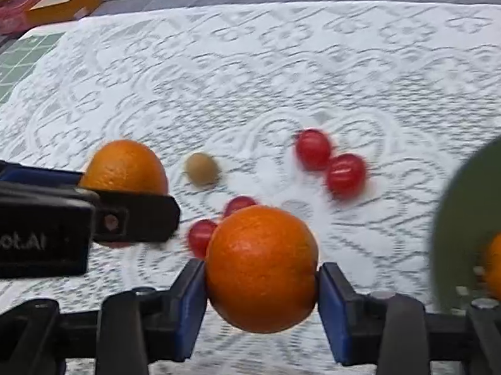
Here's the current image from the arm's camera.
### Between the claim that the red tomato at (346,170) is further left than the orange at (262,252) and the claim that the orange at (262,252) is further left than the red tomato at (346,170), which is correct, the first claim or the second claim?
the second claim

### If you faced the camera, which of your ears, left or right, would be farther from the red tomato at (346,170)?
right

